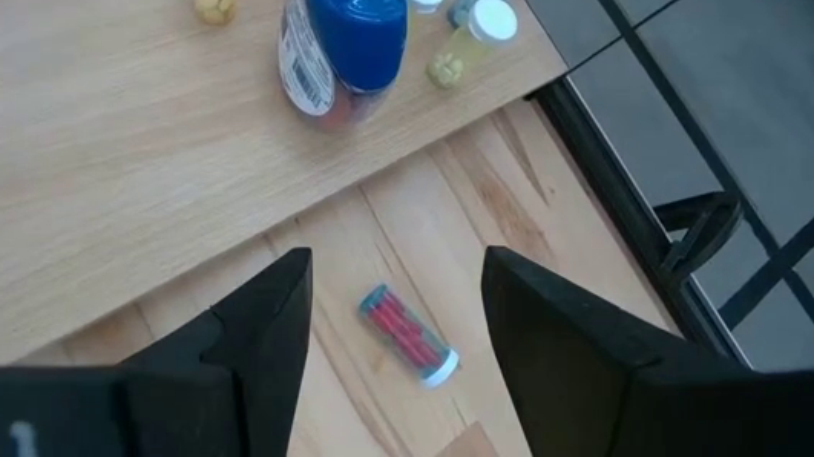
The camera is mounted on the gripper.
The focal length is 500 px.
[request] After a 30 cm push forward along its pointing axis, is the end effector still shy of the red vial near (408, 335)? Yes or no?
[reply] No.
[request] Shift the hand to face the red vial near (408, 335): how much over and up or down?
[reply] Right 2.1 cm / down 13.3 cm.
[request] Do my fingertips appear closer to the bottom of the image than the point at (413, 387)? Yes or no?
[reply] No.
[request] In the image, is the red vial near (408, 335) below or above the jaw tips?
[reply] Below.
